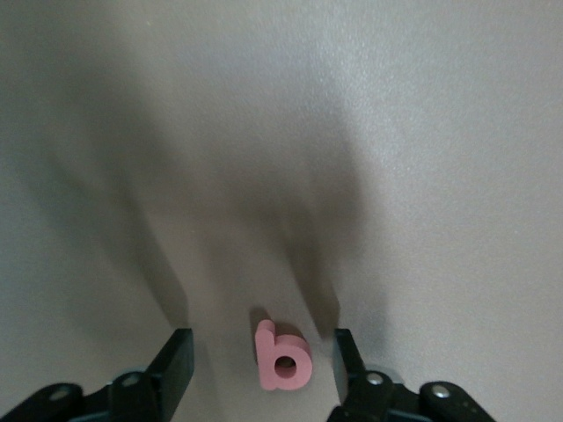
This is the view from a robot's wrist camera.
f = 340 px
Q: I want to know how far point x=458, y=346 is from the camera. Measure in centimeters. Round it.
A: Its depth is about 15 cm.
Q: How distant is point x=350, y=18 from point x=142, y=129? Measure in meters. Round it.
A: approx 0.09 m
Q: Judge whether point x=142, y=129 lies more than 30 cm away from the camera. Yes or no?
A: no
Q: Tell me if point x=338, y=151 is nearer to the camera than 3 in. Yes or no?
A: no
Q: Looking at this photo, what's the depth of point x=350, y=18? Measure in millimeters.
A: It's 128 mm away.
